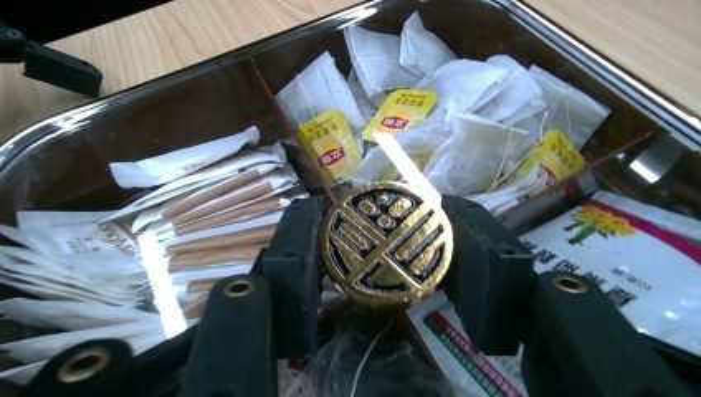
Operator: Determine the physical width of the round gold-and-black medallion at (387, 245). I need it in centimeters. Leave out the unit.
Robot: 3.1
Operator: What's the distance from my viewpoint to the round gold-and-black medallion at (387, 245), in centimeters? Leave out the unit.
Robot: 8.6
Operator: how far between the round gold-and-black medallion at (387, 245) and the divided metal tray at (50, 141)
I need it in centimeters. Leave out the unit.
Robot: 15.6
